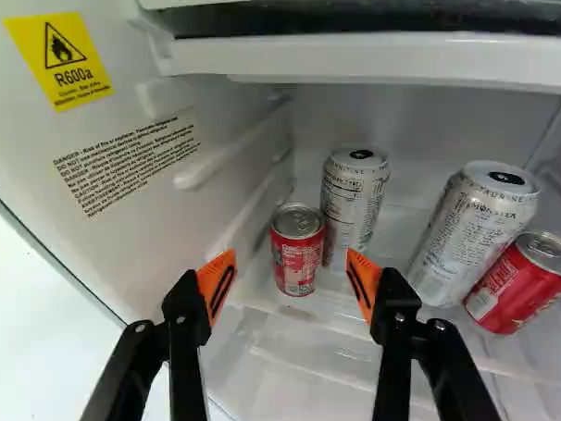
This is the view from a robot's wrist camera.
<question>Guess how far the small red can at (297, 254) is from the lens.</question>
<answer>That's 21.8 cm.</answer>
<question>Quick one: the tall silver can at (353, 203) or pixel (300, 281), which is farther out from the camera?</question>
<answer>The more distant is pixel (300, 281).</answer>
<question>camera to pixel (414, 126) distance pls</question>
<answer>Its depth is about 33.7 cm.</answer>
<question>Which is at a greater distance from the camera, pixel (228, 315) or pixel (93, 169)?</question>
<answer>It would be pixel (228, 315).</answer>
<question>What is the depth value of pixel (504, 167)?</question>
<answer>17.9 cm.</answer>
